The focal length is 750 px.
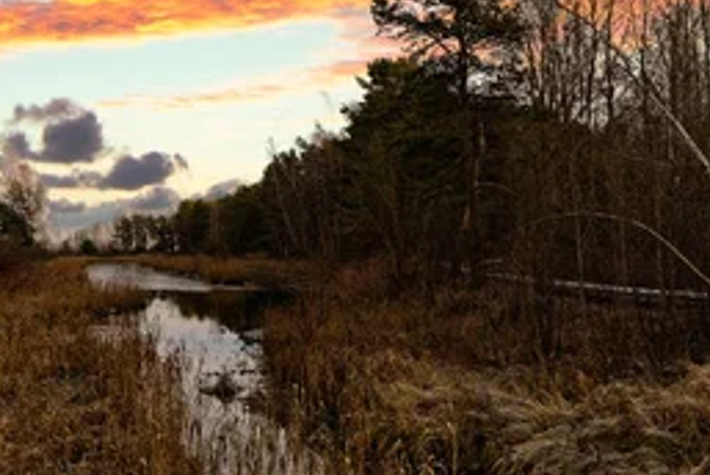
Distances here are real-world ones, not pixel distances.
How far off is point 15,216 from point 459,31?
3599cm

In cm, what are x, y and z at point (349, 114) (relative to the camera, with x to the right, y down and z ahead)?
(-52, -569, 3535)

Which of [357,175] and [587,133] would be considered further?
[357,175]

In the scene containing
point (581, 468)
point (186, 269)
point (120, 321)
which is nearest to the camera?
point (581, 468)

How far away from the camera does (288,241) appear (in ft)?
140

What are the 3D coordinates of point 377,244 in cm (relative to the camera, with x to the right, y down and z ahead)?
(62, 28, 2888)

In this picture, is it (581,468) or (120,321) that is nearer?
(581,468)

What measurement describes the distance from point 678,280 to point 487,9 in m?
11.3

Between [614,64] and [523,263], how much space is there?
9.67m

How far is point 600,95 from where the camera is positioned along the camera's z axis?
23.3 meters

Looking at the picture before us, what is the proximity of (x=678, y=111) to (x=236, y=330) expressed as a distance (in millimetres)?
11838

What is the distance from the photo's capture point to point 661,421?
7.48 m

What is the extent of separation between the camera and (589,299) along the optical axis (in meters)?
13.4

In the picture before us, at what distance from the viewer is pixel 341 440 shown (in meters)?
9.46

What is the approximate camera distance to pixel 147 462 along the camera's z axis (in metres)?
6.91

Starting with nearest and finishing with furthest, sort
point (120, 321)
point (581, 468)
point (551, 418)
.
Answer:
1. point (581, 468)
2. point (551, 418)
3. point (120, 321)

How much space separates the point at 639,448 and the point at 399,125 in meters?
18.3

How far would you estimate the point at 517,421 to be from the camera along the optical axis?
8.99 metres

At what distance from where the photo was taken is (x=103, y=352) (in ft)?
41.7

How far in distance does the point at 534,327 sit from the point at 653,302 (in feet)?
6.15

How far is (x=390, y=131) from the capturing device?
1026 inches

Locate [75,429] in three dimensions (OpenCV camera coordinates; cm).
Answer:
(-354, 243, 892)

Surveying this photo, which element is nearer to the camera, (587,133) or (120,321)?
(587,133)
